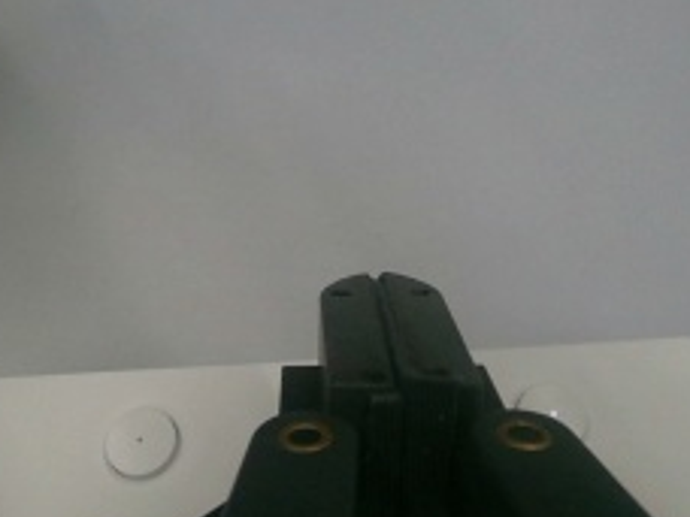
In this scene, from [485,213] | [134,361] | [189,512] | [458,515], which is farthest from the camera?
[485,213]

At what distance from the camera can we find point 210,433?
0.133m

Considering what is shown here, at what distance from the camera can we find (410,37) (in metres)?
0.253

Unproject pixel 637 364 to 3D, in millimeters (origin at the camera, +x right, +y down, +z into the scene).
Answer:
(64, 23, 147)

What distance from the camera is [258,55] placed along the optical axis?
244mm

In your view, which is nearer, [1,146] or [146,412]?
[146,412]

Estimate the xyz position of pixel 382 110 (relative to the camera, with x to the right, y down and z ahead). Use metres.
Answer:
(0.013, -0.051, 0.231)

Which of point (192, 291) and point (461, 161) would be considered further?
point (461, 161)

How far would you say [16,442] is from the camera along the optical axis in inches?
5.13

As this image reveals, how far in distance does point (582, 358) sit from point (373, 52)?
146mm

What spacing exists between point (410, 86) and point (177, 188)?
0.299 ft

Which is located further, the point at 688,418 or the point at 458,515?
the point at 688,418

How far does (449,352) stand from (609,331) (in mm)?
126

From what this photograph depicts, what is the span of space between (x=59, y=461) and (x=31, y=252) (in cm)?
8.5

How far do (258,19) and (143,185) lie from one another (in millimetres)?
89

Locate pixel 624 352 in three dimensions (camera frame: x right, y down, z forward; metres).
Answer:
(0.061, 0.021, 0.148)

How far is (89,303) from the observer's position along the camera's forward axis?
18.4 centimetres

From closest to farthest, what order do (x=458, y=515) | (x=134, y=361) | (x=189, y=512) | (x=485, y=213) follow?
(x=458, y=515) < (x=189, y=512) < (x=134, y=361) < (x=485, y=213)

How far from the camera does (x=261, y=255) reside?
0.196 metres

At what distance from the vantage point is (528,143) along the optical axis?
22.6 centimetres

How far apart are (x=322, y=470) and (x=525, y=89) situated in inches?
8.09

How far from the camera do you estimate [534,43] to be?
25.4 cm

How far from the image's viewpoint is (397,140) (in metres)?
0.224
